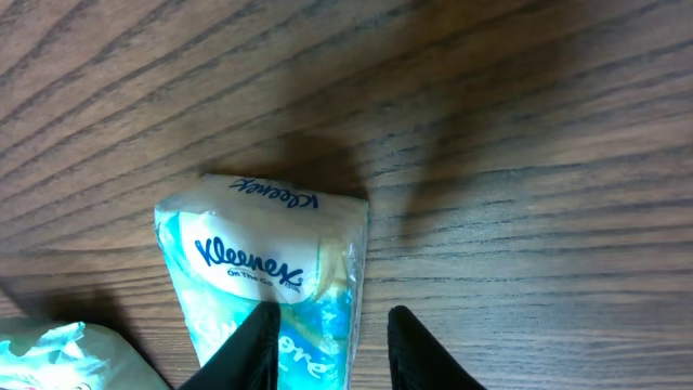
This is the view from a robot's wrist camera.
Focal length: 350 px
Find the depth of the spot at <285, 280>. Approximately 0.084 metres.
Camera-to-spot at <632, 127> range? Approximately 0.074 metres.
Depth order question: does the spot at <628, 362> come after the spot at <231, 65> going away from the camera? Yes.
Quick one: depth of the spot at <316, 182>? Approximately 0.099 metres.
